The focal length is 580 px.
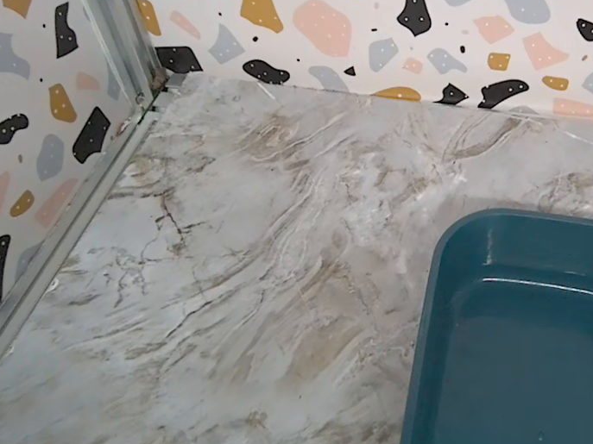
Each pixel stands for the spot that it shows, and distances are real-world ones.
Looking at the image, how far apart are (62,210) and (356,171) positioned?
27.5 centimetres

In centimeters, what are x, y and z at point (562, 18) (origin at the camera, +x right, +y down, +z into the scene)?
(23.7, -17.0, 47.0)

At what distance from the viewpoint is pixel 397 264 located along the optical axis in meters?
0.45

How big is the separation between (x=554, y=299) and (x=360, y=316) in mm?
143

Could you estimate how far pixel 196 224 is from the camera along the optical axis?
0.51 m

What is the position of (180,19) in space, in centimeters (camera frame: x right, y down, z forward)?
(-10.6, -18.8, 60.3)

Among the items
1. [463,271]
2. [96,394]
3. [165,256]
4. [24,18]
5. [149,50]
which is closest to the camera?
[463,271]

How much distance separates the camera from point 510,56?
51.2 cm

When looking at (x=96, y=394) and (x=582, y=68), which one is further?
(x=582, y=68)

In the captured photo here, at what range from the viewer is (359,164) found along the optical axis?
20.45 inches

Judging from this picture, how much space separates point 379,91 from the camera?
591mm

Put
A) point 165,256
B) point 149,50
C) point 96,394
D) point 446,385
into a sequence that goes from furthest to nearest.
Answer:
point 149,50 > point 165,256 > point 96,394 > point 446,385

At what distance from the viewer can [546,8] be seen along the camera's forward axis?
468 mm

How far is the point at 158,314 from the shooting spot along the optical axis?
459 millimetres

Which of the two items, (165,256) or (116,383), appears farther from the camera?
(165,256)

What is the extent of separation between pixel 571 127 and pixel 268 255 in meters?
0.30

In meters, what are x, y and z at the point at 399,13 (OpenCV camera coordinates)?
(0.097, -0.181, 0.520)

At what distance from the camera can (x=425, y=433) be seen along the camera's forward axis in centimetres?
34.9

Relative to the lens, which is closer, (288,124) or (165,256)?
(165,256)

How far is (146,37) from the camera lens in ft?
2.06

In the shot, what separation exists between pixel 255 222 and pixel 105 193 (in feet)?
0.45

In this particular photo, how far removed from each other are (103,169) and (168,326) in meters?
0.22

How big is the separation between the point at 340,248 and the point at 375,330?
0.245 ft
